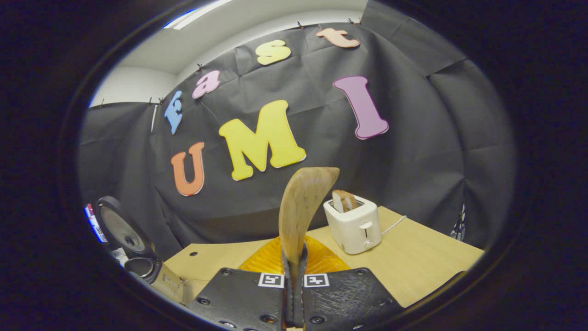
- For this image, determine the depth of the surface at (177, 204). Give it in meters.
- 0.775 meters
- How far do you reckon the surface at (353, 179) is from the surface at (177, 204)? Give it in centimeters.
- 105.6 centimeters
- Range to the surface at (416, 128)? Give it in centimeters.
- 45.7 centimeters
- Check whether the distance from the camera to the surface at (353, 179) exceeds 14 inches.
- yes
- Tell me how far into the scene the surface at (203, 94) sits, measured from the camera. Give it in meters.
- 0.676 meters
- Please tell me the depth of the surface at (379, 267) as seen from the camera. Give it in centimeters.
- 28.4 centimeters
